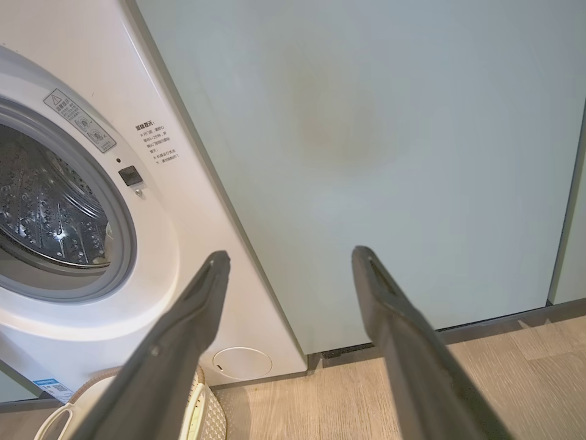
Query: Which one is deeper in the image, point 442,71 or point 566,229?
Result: point 566,229
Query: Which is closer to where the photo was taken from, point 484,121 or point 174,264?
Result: point 484,121
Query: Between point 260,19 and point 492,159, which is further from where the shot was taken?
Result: point 492,159
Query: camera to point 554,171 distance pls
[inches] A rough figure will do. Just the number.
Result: 14
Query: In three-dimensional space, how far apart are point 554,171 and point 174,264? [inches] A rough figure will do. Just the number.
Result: 20
